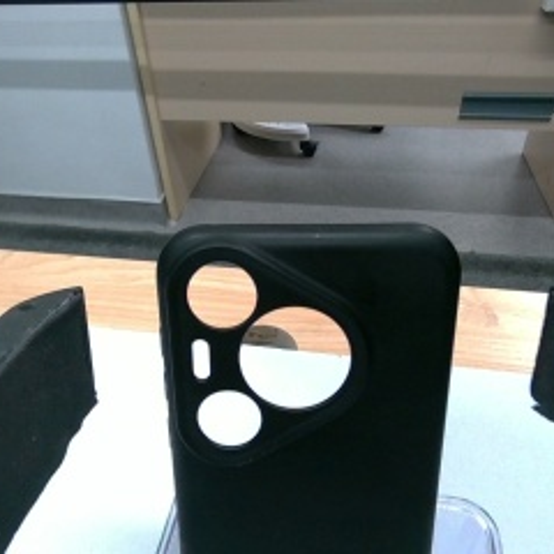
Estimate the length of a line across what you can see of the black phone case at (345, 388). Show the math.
Real size: about 7.4 cm
Opposite edges: (167, 388), (446, 388)
Apparent size = 446 - 167 = 279 px
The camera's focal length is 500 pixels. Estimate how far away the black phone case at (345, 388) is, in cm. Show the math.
Distance from the camera = focal length * real size / apparent size = 500 * 7.4 / 279 = 13.3 cm
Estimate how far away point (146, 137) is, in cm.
138.6
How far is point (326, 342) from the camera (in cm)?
32.3
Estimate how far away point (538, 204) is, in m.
1.579
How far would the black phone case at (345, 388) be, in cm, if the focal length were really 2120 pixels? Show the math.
Distance from the camera = focal length * real size / apparent size = 2120 * 7.4 / 279 = 56.2 cm
